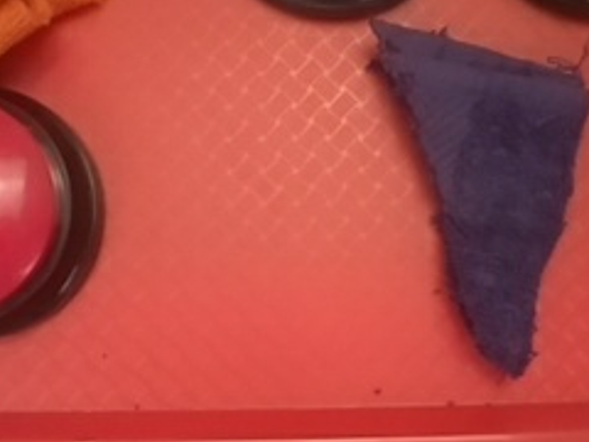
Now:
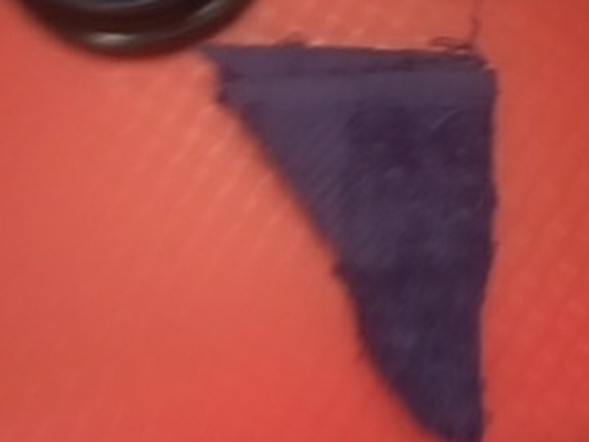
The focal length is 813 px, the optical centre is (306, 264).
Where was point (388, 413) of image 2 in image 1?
[449, 340]
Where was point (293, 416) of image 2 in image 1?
[373, 326]
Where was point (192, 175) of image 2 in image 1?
[334, 121]
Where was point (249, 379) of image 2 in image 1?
[344, 290]
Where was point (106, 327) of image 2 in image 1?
[240, 225]
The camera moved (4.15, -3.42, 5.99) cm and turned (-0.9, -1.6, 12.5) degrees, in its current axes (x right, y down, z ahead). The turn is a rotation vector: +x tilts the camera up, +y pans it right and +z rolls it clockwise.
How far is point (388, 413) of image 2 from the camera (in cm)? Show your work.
Match in image 1: (449, 340)
Lens distortion: small
Without the rotation = (449, 340) rotated by (0.9, 1.6, -12.5) degrees = (484, 292)
Shift in y = 292 - 413 = -121 px
Pixels from centre = 292 - 264 = 28 px
Depth = (focal length * move down - pixels from centre * move ahead) / shift = (813 * (-3.42) - 28 * 5.99) / (-121) = (-2780.46 - 167.72) / (-121) = -2948.18 / (-121) = 24.4 cm
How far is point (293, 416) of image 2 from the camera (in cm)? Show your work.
Match in image 1: (373, 326)
Lens distortion: small
Without the rotation = (373, 326) rotated by (0.9, 1.6, -12.5) degrees = (406, 295)
Shift in y = 295 - 416 = -121 px
Pixels from centre = 295 - 264 = 31 px
Depth = (focal length * move down - pixels from centre * move ahead) / shift = (813 * (-3.42) - 31 * 5.99) / (-121) = (-2780.46 - 185.69) / (-121) = -2966.15 / (-121) = 24.5 cm
